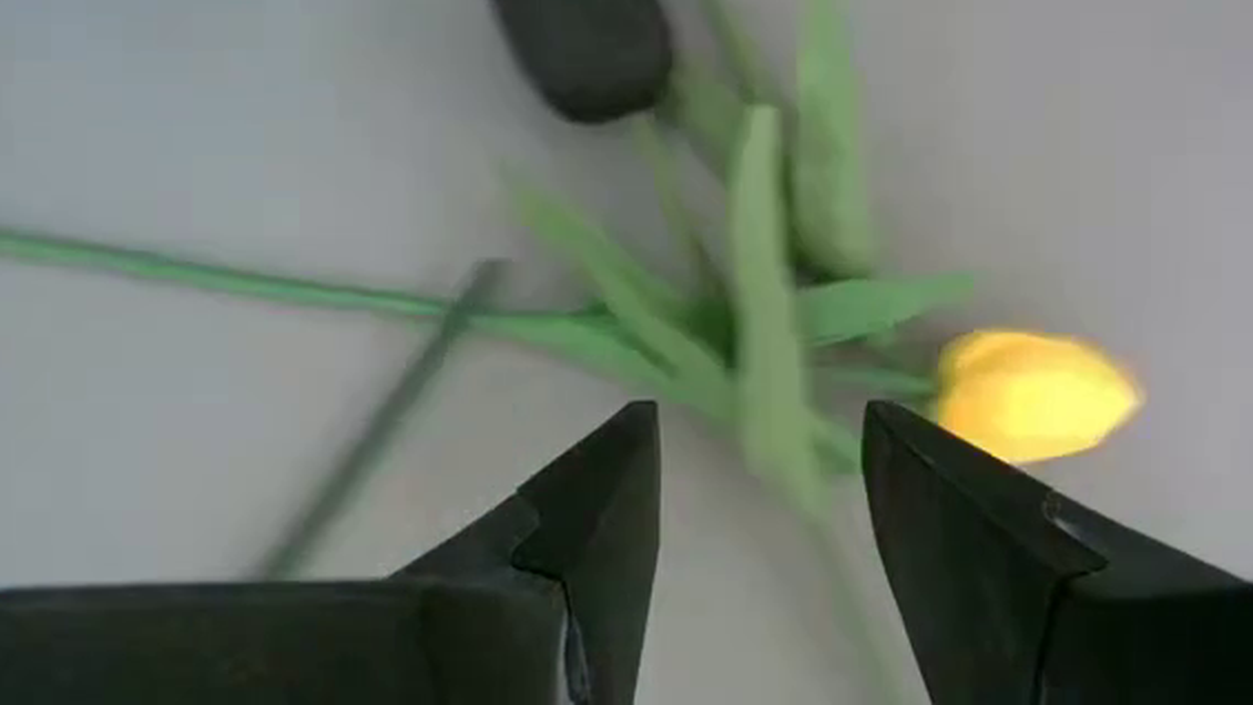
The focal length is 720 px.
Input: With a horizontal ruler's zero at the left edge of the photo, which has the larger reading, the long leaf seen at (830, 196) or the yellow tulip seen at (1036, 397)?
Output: the yellow tulip
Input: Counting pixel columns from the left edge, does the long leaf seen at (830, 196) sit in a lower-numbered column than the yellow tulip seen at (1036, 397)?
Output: yes
